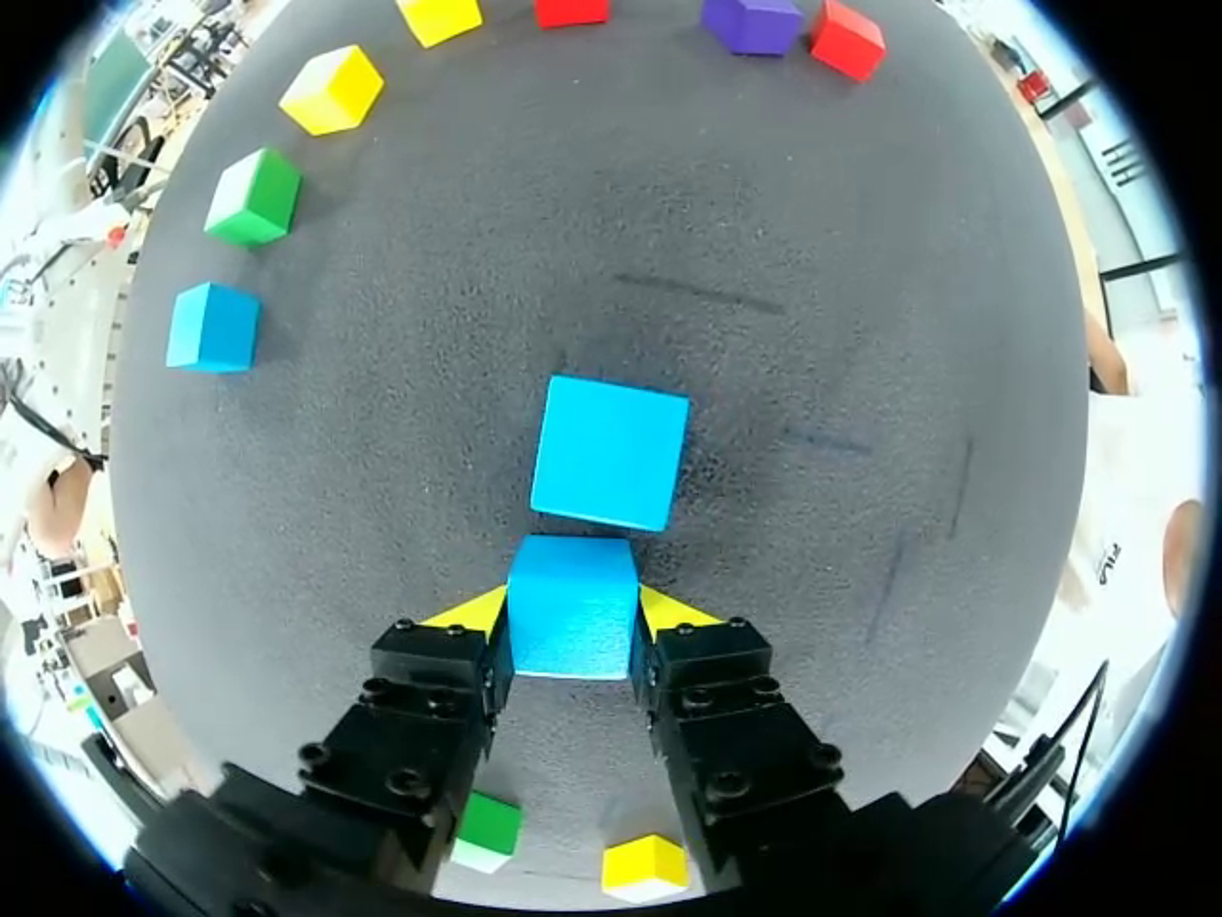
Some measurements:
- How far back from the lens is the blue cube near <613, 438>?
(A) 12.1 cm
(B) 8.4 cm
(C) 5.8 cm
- B
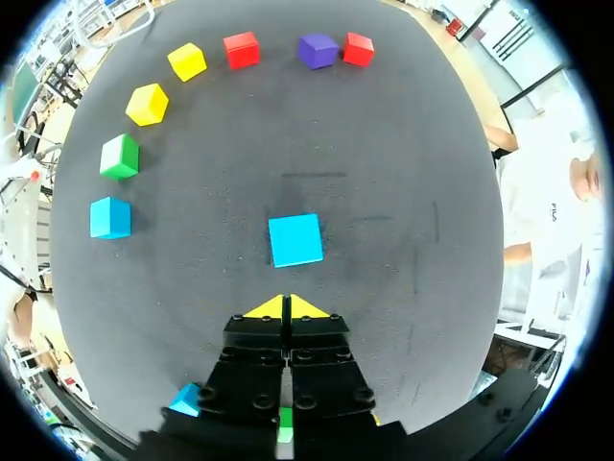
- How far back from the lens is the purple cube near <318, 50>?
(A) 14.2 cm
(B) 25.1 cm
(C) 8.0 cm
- A
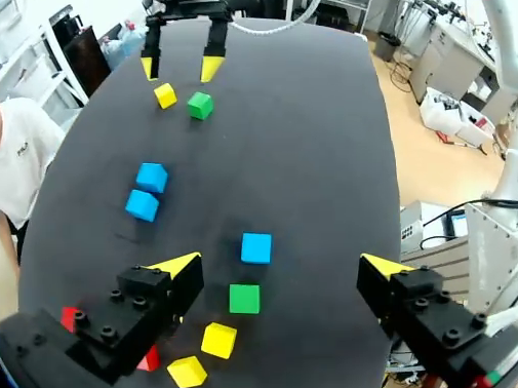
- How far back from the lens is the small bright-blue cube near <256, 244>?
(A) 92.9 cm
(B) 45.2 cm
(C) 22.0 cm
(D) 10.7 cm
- C
